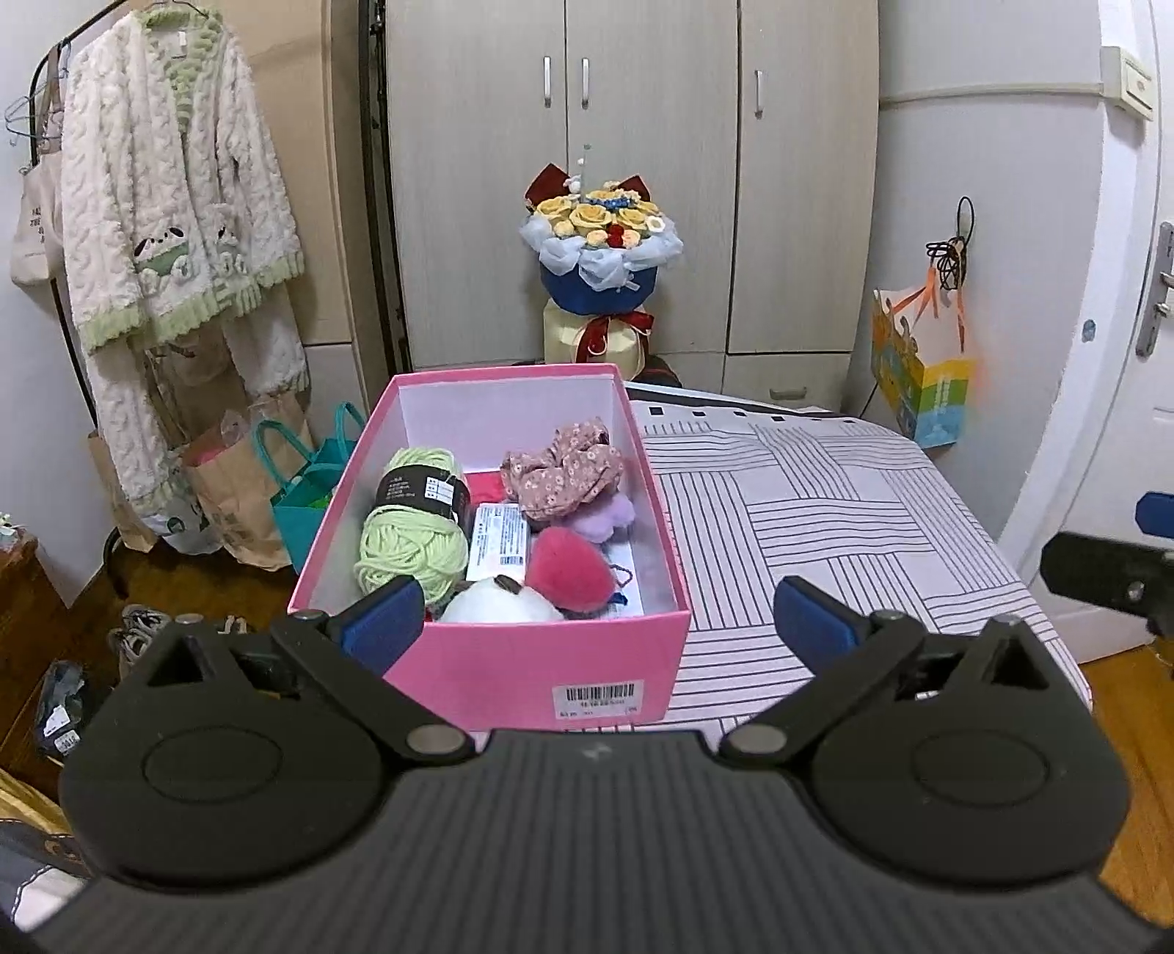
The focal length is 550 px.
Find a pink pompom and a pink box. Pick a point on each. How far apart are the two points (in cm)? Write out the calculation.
Pink pompom: pixel (569, 571), depth ≈ 35.7 cm
Pink box: pixel (483, 677), depth ≈ 26.5 cm
Difference across the image ≈ 5.7 cm
Depth difference = 35.7 − 26.5 = 9.2 cm
Straight-line distance = √(difference across the image² + depth difference²) = √(5.7² + 9.2²) = 10.8 cm
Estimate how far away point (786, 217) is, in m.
1.081
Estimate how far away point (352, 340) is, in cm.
124.2
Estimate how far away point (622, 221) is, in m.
0.836
